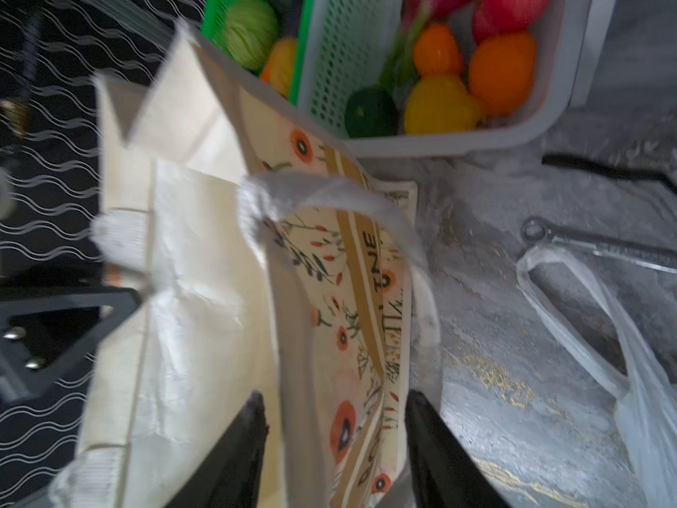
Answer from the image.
How far off is point (582, 421) from point (215, 270), in cm? No need to be exact. Spell it out. Answer: Thirty-four centimetres.
How far off is point (606, 176) from point (530, 450), in cm? No need to be exact. Spell it out. Answer: Twenty-five centimetres.
How far off is point (27, 296) from point (480, 28), in cm? No need to be exact. Spell it out. Answer: Forty-one centimetres.
Tell me how far into the scene point (582, 421) sits, measured from the camera. Measure in cm. No need to be exact. Spell it out. Answer: Twenty-six centimetres.
Of the two, point (480, 28) and point (93, 134), which is closest to the camera? Answer: Point (480, 28).
If I'm looking through this camera, how far away is point (215, 270), in cm? No need to be exact. Spell it out. Answer: Twenty-one centimetres.
